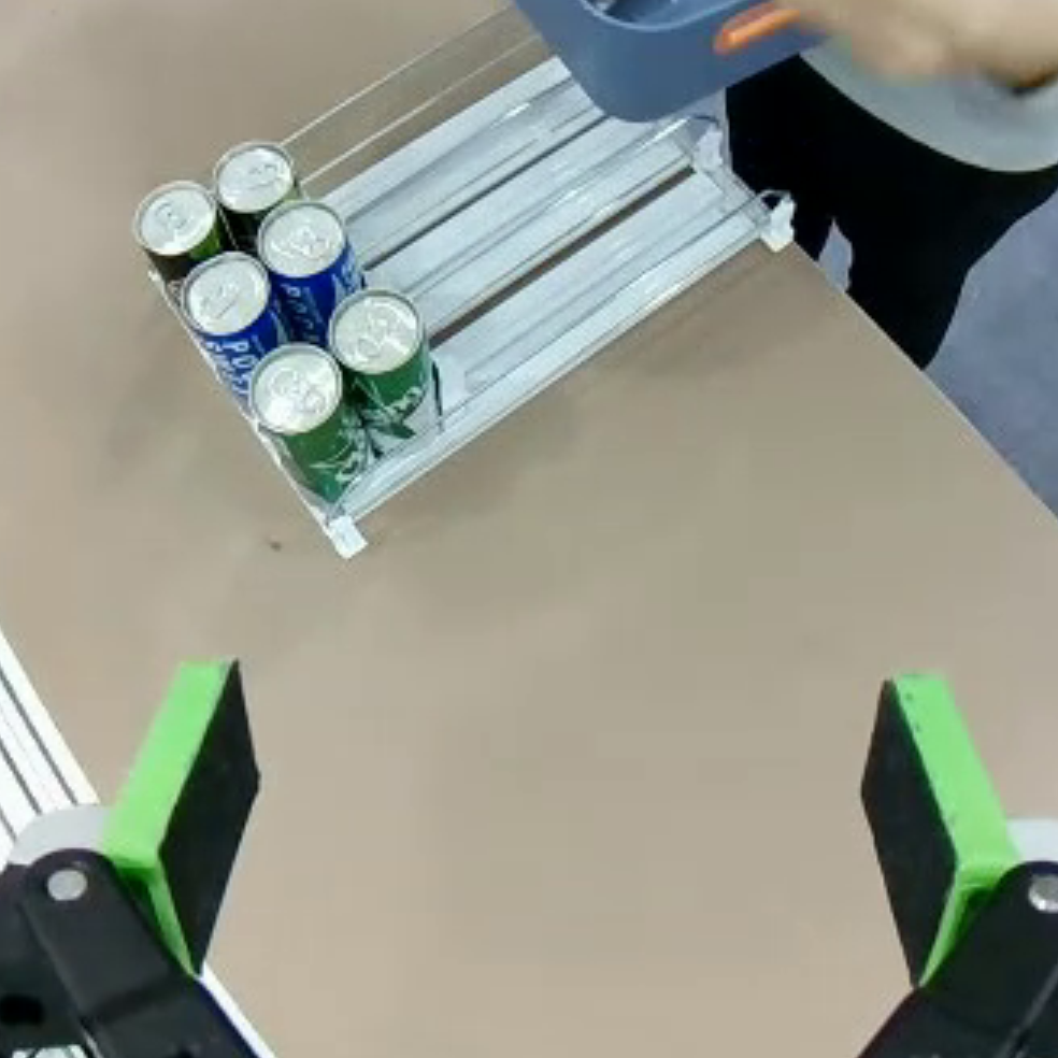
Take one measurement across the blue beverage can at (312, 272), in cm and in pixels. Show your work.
Physical size ≈ 4.8 cm
Endpoints: (275, 287), (353, 256)
Size in pixels = sqrt((353 - 275)^2 + (287 - 256)^2) = 84 px
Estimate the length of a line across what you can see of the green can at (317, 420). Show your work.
Physical size ≈ 4.5 cm
Endpoints: (274, 442), (349, 405)
Size in pixels = sqrt((349 - 274)^2 + (442 - 405)^2) = 84 px
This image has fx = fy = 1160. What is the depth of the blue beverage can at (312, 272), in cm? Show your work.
Distance from the camera = focal length * physical size / size in pixels = 1160 * 4.8 / 84 = 66.3 cm
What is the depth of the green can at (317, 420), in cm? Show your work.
Distance from the camera = focal length * physical size / size in pixels = 1160 * 4.5 / 84 = 62.1 cm
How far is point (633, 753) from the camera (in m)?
0.667
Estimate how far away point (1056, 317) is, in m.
1.786
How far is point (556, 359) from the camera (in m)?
0.763
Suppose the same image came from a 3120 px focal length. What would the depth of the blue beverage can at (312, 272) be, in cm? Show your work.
Distance from the camera = focal length * physical size / size in pixels = 3120 * 4.8 / 84 = 178.3 cm
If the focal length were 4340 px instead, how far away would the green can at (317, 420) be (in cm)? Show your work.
Distance from the camera = focal length * physical size / size in pixels = 4340 * 4.5 / 84 = 232.5 cm
